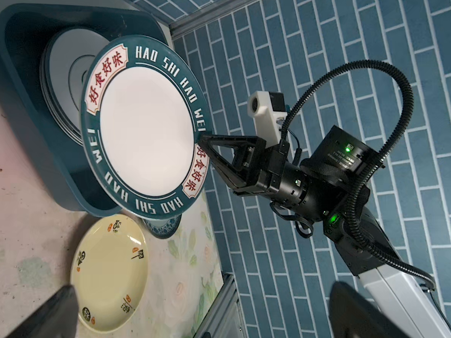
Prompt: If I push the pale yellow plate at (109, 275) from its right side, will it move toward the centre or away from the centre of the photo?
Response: away from the centre

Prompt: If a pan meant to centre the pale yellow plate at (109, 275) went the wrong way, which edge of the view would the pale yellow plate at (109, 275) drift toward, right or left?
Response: left

